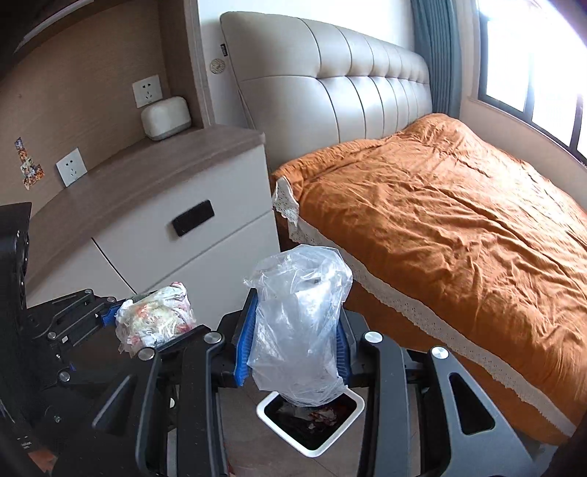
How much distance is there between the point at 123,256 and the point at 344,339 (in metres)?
0.35

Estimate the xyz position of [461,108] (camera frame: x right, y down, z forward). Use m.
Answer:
(1.510, -1.187, 1.319)

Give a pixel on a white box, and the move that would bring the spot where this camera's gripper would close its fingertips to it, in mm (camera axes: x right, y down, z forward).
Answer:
(166,118), offset (-300, -326, 284)

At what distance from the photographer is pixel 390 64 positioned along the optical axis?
2.797ft

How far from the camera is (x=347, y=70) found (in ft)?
2.30

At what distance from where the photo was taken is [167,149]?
14.51 inches

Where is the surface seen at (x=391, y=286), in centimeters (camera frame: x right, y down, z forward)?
(25.3, 11.8, 53.4)

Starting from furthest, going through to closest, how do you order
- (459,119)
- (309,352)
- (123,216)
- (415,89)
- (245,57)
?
1. (459,119)
2. (415,89)
3. (245,57)
4. (123,216)
5. (309,352)

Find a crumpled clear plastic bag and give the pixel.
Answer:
[299,323]

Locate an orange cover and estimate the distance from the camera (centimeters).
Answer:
[458, 219], 55.8 centimeters

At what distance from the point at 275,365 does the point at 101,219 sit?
11.42 inches

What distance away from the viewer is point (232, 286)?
506 millimetres

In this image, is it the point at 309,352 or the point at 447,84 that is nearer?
the point at 309,352

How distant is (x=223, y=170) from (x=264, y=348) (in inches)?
12.54

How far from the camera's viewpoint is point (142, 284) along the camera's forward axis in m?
0.33

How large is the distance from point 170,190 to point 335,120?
65.4cm

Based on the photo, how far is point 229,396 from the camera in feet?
2.30

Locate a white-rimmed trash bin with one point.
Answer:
(312, 445)

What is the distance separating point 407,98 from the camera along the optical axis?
1042mm

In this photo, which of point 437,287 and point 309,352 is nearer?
point 309,352

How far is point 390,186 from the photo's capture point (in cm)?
68.3
